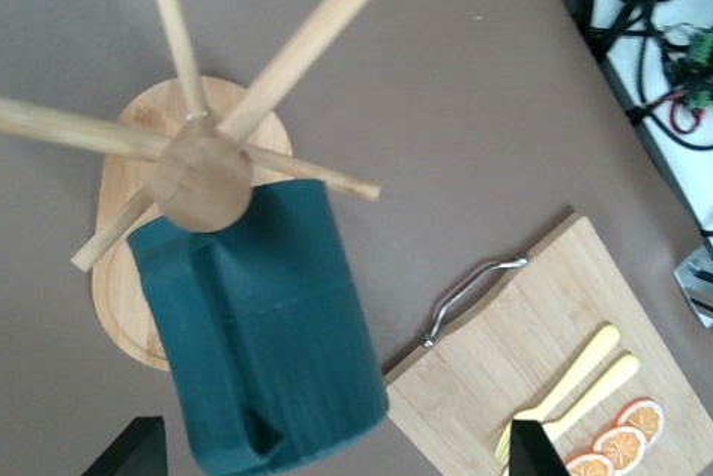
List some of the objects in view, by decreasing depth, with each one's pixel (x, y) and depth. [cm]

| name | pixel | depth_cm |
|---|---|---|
| orange slice | [644, 415] | 56.0 |
| orange slice | [626, 445] | 55.8 |
| yellow utensil | [605, 340] | 52.3 |
| wooden cutting board | [123, 313] | 41.9 |

